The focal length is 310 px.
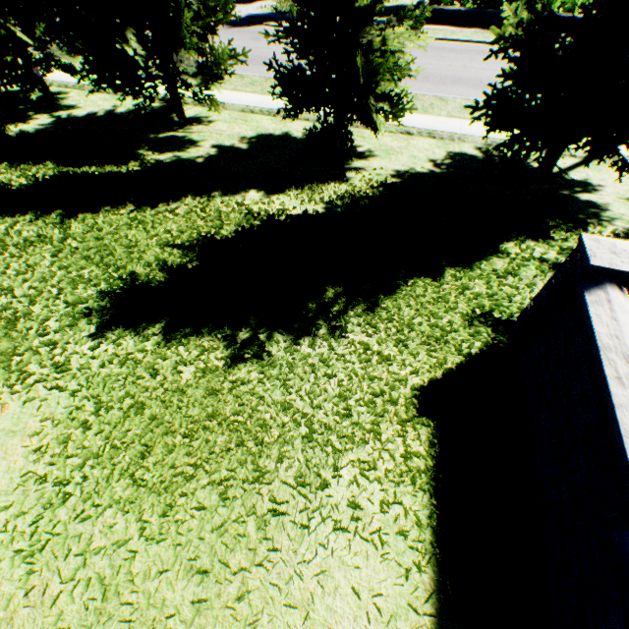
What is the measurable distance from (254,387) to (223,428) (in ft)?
1.90

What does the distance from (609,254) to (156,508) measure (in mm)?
4493

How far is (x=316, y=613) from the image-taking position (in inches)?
91.4

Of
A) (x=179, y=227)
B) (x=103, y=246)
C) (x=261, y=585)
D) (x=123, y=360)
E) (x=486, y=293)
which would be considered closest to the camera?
(x=261, y=585)

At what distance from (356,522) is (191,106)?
13.5m

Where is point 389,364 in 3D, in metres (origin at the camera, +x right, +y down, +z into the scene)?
(0.92, 0.61, 3.86)

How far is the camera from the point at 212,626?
2.27 metres

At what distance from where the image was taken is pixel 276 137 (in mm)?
9789

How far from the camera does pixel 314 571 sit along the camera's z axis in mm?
2488

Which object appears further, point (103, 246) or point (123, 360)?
point (103, 246)

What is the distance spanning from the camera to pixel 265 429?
3244 mm

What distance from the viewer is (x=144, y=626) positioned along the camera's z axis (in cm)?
226

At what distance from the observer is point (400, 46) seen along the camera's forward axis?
287 inches

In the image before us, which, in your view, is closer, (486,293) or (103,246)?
(486,293)

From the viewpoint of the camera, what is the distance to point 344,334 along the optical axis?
4.25 metres

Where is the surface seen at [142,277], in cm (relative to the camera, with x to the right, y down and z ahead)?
(-269, -57, 490)

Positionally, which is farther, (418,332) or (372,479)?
(418,332)

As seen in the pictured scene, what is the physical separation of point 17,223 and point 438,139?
10.7 m

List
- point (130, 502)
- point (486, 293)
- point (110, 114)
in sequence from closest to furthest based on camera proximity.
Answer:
point (130, 502) → point (486, 293) → point (110, 114)

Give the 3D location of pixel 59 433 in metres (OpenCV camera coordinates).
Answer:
(-2.57, 1.21, 3.17)

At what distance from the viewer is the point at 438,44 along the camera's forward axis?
1662cm

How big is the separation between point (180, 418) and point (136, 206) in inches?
202

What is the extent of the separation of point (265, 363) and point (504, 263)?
446cm
